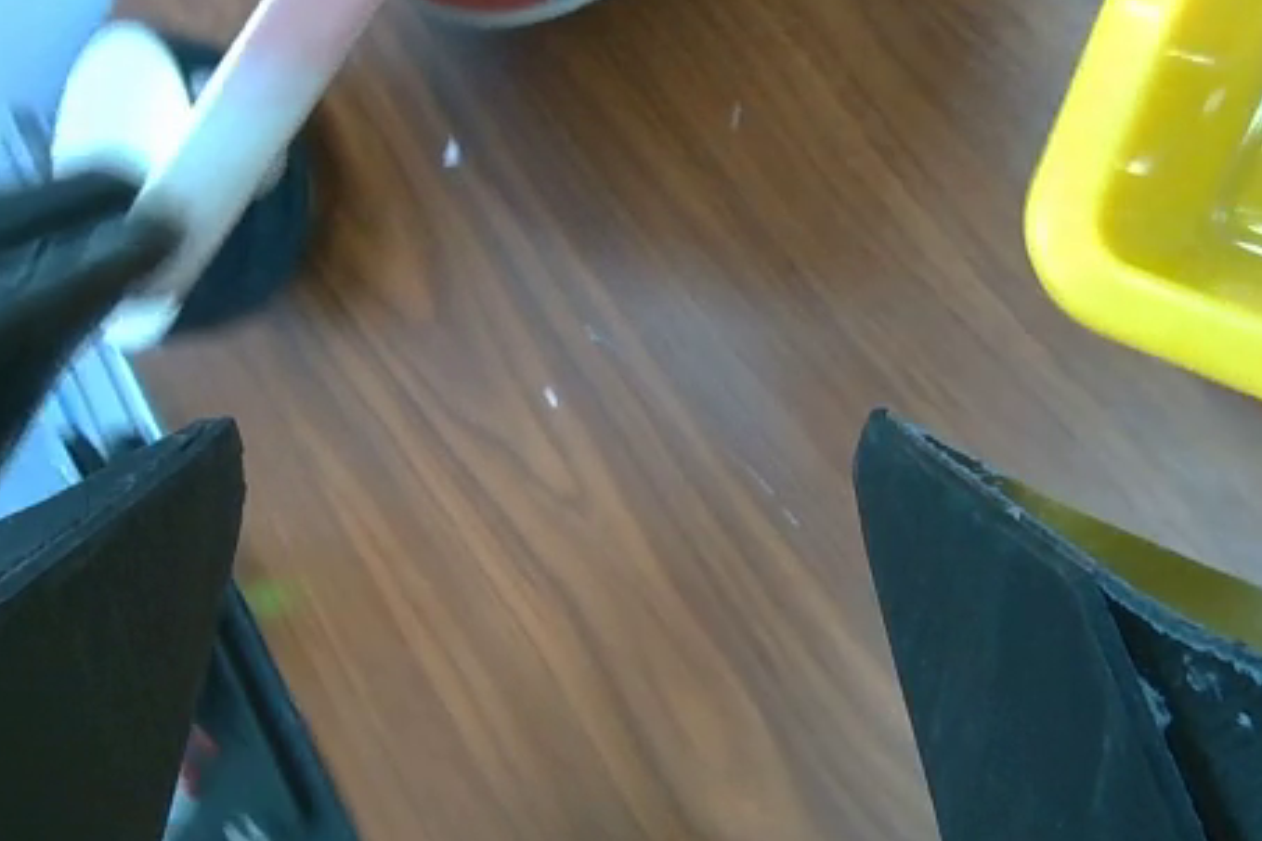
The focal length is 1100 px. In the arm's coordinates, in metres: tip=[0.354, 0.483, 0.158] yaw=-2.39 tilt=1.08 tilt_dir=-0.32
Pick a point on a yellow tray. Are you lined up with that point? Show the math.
Yellow tray: pixel (1224, 218)
Going straight down, the gripper lands at: (950, 386)
Gap right in the image ≈ 0.058 m
Gap up in the image ≈ 0.035 m
Image right, in the arm's axes = (cos(yaw), sin(yaw)) = (cos(-2.39), sin(-2.39)) = (-0.731, -0.683)
Image up, in the arm's axes = (-sin(yaw), cos(yaw)) = (0.683, -0.731)
Move = gap right × image right + gap up × image up = 0.058 × (-0.731, -0.683) + 0.035 × (0.683, -0.731) = (-0.018, -0.065) m
Target = tip + move = (0.354, 0.483) + (-0.018, -0.065) = (0.336, 0.418) m
Distance to move = √((-0.018)² + (-0.065)²) = 0.067 m
Lined up (within 0.02 m)? 0.067 ≥ 0.02, so no
